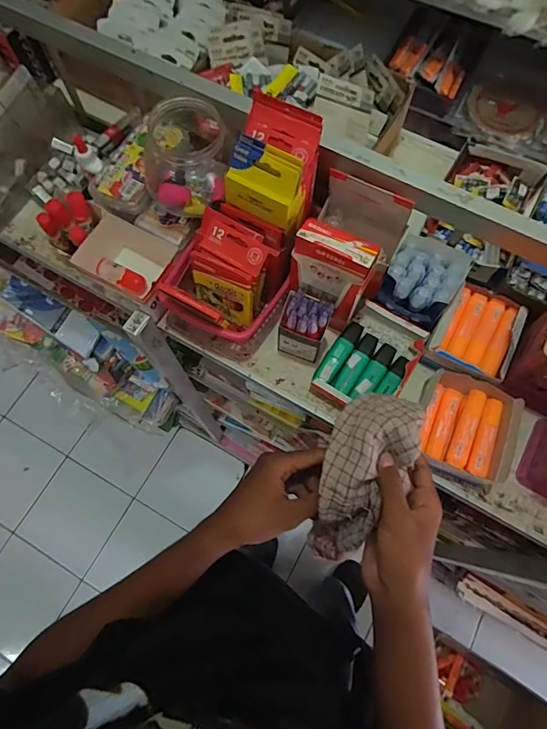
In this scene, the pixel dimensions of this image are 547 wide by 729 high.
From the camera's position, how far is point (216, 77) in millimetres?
717

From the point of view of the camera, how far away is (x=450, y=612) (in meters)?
1.35

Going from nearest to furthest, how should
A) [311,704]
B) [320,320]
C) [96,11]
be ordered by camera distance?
[311,704] < [320,320] < [96,11]

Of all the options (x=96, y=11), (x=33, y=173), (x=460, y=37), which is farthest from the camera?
(x=460, y=37)

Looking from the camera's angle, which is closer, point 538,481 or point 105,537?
point 538,481

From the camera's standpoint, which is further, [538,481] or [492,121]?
[492,121]

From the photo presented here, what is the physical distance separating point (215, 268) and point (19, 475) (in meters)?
1.30

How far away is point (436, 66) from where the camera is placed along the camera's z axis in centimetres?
130.7

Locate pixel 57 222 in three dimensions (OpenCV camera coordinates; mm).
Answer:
(-307, -202, 615)

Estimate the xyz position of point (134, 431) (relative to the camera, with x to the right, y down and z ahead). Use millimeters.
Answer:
(-498, 241, 1550)

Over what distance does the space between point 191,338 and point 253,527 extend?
12.24 inches

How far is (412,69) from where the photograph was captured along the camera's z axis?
1308mm

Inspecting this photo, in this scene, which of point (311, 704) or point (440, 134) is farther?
point (440, 134)

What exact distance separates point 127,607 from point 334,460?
0.24 metres

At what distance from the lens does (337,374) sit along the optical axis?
1.941 feet

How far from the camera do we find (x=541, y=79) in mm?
1341

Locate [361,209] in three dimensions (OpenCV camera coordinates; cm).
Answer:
(13.1, -23.2, 64.9)

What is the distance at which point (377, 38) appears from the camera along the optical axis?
138.2 centimetres

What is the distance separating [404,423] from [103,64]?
27.46 inches

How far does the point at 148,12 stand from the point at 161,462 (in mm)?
1246

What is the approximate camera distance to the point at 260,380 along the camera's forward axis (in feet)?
2.03

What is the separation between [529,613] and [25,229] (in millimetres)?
1551

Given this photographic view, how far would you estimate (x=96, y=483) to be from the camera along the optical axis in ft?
4.98
